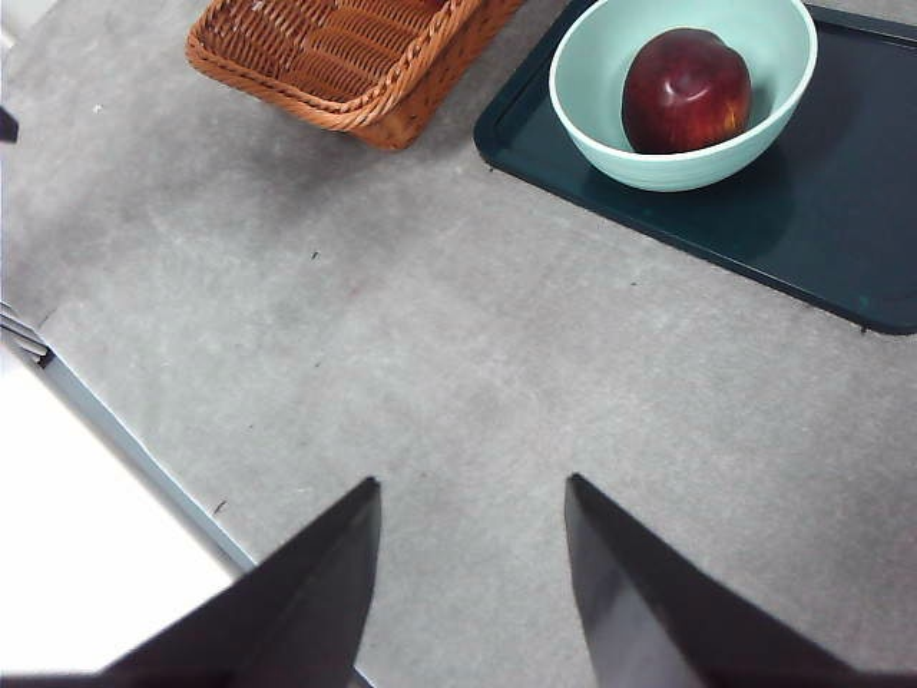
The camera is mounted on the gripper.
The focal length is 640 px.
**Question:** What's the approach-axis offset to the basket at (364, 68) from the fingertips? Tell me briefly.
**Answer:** Something like 386 millimetres.

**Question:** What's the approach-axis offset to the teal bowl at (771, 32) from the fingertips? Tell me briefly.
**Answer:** Something like 245 millimetres.

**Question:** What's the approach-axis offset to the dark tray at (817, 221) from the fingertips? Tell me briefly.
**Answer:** Something like 206 millimetres.

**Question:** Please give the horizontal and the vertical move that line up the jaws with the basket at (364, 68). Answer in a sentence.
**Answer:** Shift it 73 millimetres to the left and 87 millimetres up.

